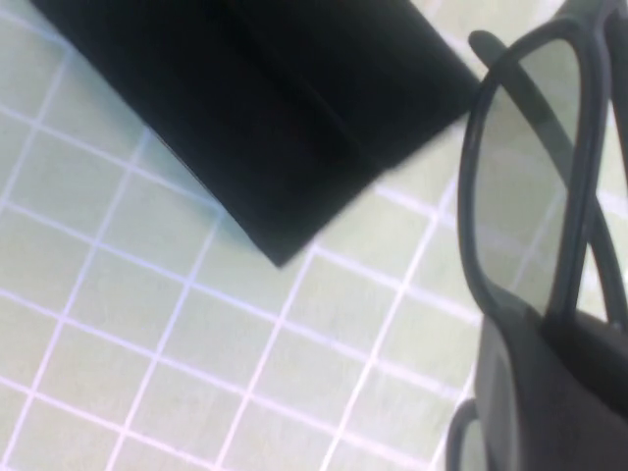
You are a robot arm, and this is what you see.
Depth-wise, of the spot at (150, 311) and the case near (276, 109), the nearer is the case near (276, 109).
The depth of the spot at (155, 48) is 253 mm.
The spot at (173, 234) has a depth from the camera of 288 mm.
Relative to the camera, the spot at (209, 383) sits at a depth of 298 mm.
The distance from the camera to the spot at (110, 352) comes out to 295 mm.
From where the picture was taken, the spot at (156, 391) is about 297 mm away.
